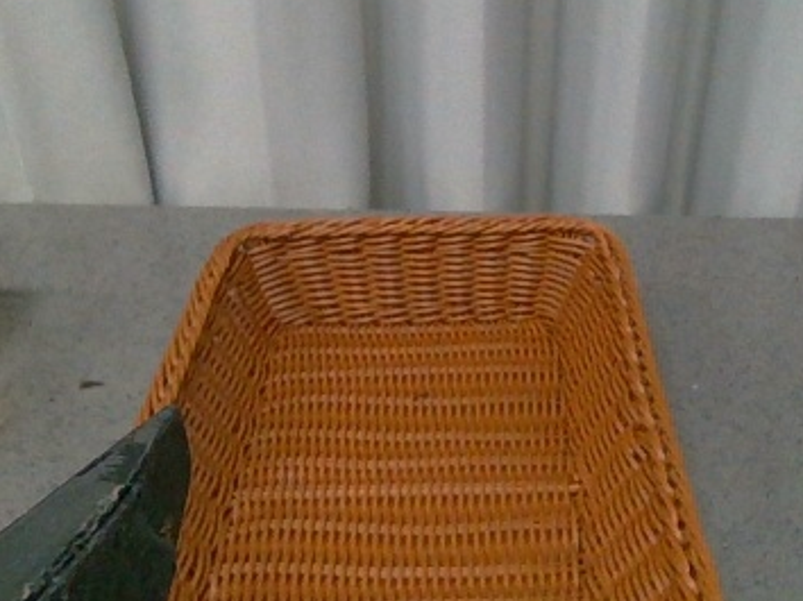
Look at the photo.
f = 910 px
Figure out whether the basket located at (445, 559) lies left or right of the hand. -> In the photo, the basket located at (445, 559) is found to the left of the gripper.
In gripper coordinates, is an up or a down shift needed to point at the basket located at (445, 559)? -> In the end effector's frame, pointing straight at the basket located at (445, 559) requires the gripper to move down.
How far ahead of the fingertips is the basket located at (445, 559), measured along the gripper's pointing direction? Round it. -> The remaining forward travel before the fingers are even with the basket located at (445, 559) is 20 cm.
